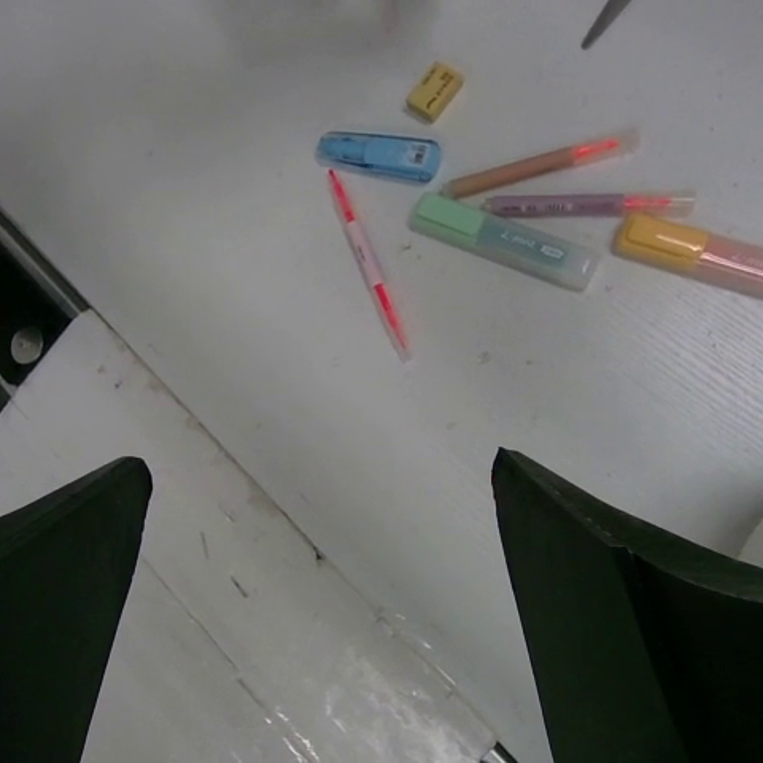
how wide the blue marker at 396,158 is?
approx. 26 mm
